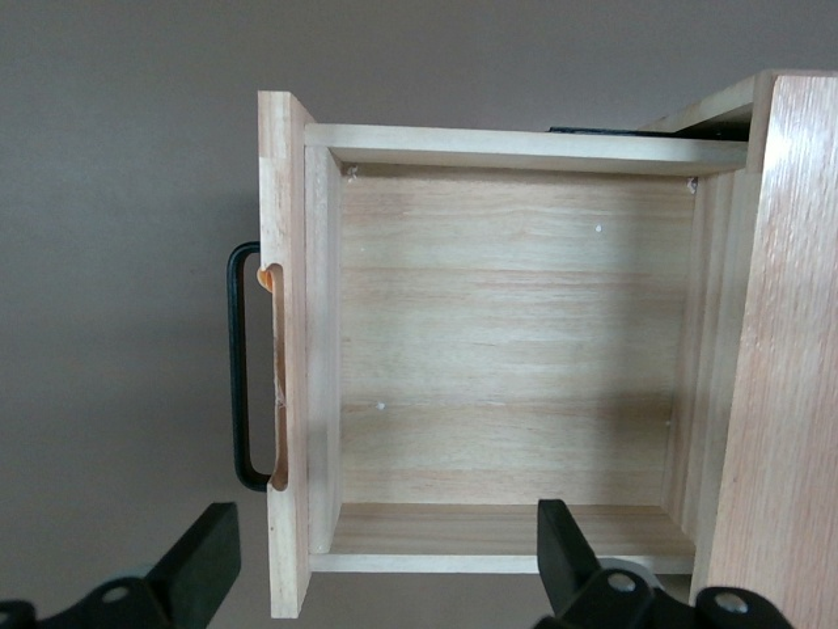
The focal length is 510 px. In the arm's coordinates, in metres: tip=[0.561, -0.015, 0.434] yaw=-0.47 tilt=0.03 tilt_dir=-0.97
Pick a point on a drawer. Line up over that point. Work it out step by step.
Drawer: pixel (511, 368)
Spot straight below the gripper: (396, 338)
Offset right in the picture ≈ 0.087 m
Offset up in the picture ≈ -0.025 m
Picture right, in the arm's axes = (cos(yaw), sin(yaw)) = (cos(-0.47), sin(-0.47)) = (0.892, -0.453)
Picture up, in the arm's axes = (-sin(yaw), cos(yaw)) = (0.453, 0.892)
Move = offset right * picture right + offset up * picture up = 0.087 * (0.892, -0.453) + (-0.025) * (0.453, 0.892) = (0.066, -0.062) m
Target = tip + move = (0.561, -0.015) + (0.066, -0.062) = (0.627, -0.077) m
Length of the move = sqrt(0.066^2 + (-0.062)^2) = 0.091 m
Already lined up (within 0.02 m)? 0.091 >= 0.02, so no
